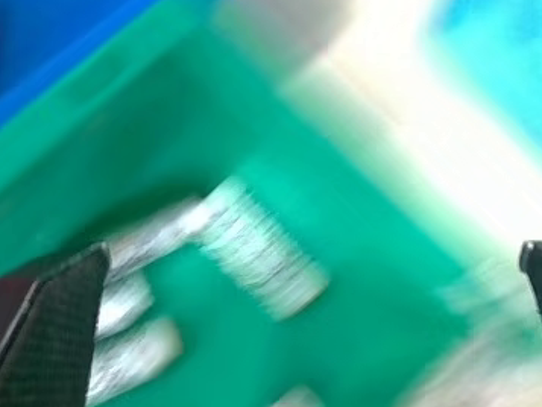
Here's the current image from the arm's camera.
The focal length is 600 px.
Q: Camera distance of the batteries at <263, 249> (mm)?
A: 202 millimeters
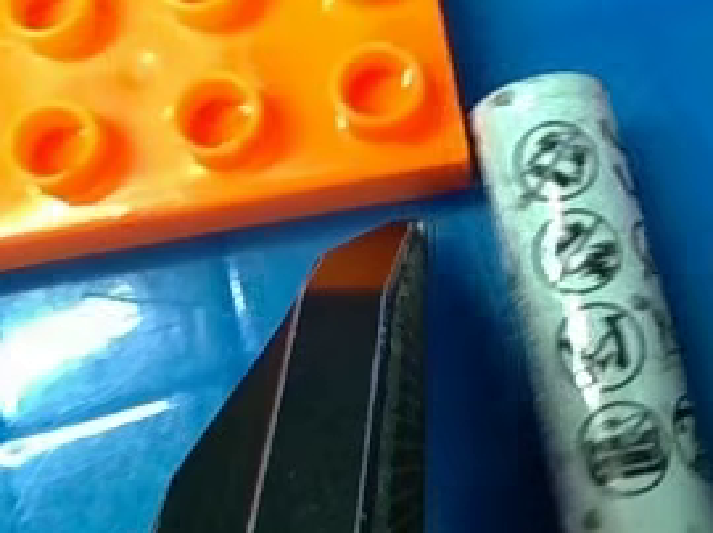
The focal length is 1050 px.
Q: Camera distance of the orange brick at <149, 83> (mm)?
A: 105 millimeters
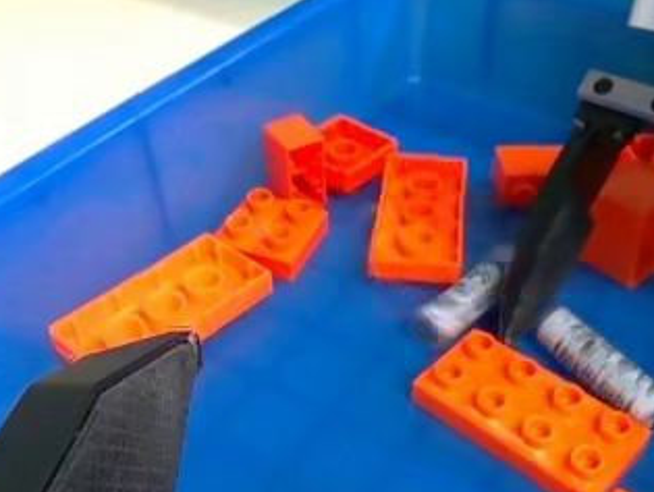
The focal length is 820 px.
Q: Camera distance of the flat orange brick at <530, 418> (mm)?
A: 213 millimeters
